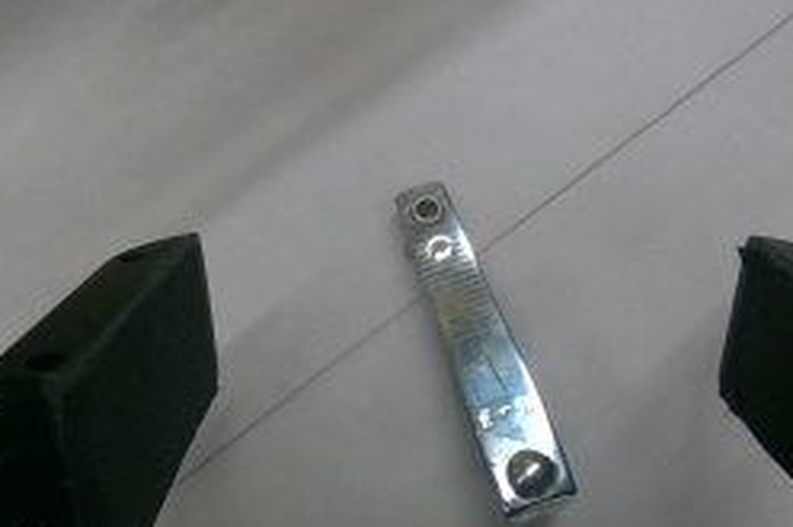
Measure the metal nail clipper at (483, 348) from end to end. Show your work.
Physical size ≈ 5.8 cm
Opposite edges: (423, 187), (544, 510)
Size in pixels = √((544 − 423)² + (510 − 187)²) = 345 px
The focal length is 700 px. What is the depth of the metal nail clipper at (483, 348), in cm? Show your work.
Distance from the camera = focal length × physical size ÷ size in pixels = 700 × 5.8 ÷ 345 = 11.8 cm
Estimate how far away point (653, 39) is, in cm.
13.0
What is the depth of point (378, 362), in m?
0.118
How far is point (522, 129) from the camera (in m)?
0.126
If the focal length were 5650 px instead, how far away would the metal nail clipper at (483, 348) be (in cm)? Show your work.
Distance from the camera = focal length × physical size ÷ size in pixels = 5650 × 5.8 ÷ 345 = 95.0 cm
